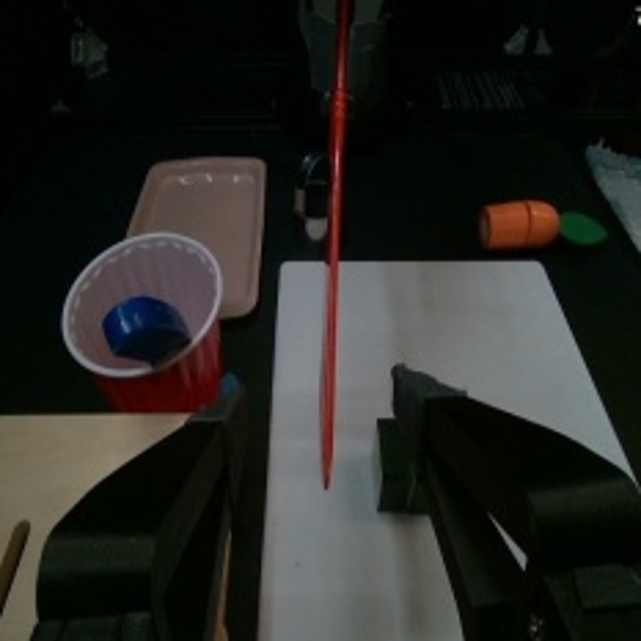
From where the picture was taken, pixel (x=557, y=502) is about 73 millimeters away.
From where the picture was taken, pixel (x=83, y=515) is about 76 millimeters away.
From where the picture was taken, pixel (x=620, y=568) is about 72 millimeters away.
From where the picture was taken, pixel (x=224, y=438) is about 114 millimeters away.
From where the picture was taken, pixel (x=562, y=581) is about 71 millimeters away.
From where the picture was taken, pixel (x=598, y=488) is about 74 millimeters away.
